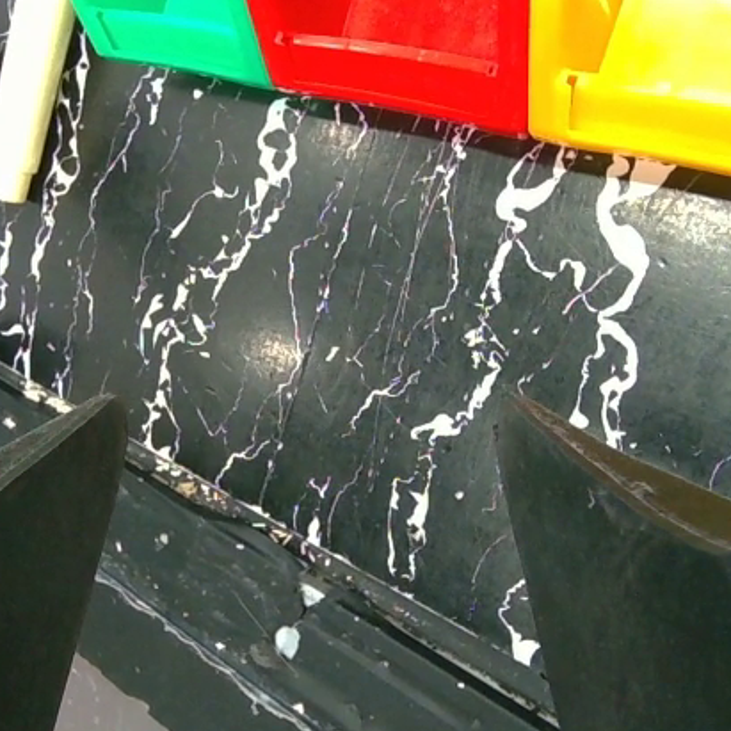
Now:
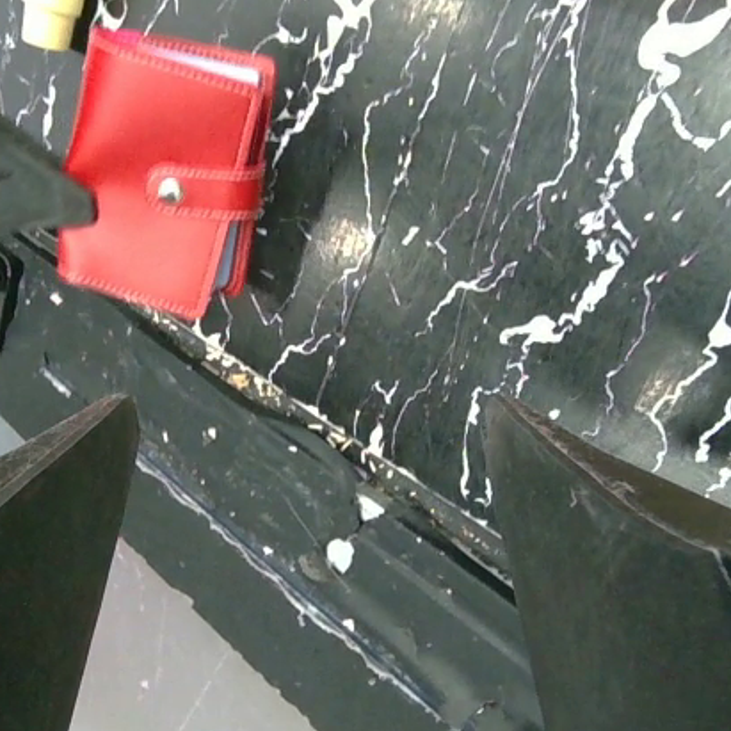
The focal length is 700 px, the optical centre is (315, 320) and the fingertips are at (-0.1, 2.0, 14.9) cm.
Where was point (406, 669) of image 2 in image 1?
out of view
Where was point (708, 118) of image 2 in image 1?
[550, 256]
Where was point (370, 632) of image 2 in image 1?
[319, 712]
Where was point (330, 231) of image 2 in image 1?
[265, 353]
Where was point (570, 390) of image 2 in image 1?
[470, 474]
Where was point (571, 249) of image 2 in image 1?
[461, 359]
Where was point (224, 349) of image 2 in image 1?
[174, 460]
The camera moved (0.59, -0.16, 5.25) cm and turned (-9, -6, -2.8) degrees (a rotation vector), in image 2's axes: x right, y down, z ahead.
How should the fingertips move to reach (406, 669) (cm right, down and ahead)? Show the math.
Match in image 1: out of view, so can't triangulate
Depth ≈ 29.5 cm
Right of the camera ≈ 3.9 cm
Down from the camera ≈ 14.9 cm
From the fingertips = (right, down, depth) - fingertips = (3.9, 14.9, 29.5) - (-0.1, 2.0, 14.9) = (4.0, 12.9, 14.6) cm
Would the fingertips close on that exact spot? no
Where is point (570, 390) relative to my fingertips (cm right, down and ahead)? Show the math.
Match in image 1: (470, 474)
Lens distortion: small
Corrected for the turn = (470, 474) rotated by (9, 6, 2.8) degrees = (539, 374)
Disparity in x = 539 - 570 = -31 px
Pixels from centre = 539 - 315 = 224 px
Depth = (focal length * move right - pixels from centre * move ahead) / disparity = (700 * 0.59 - 224 * 5.25) / (-31) = (413 - 1176) / (-31) = -763 / (-31) = 24.6 cm
Right of the camera = (x - centre x) * depth / focal length = (570 - 315) * 24.6 / 700 = 9.0 cm
Down from the camera = (y - centre y) * depth / focal length = (390 - 320) * 24.6 / 700 = 2.5 cm
From the fingertips = (right, down, depth) - fingertips = (9.0, 2.5, 24.6) - (-0.1, 2.0, 14.9) = (9.1, 0.5, 9.7) cm
Would the fingertips close on that exact spot? no
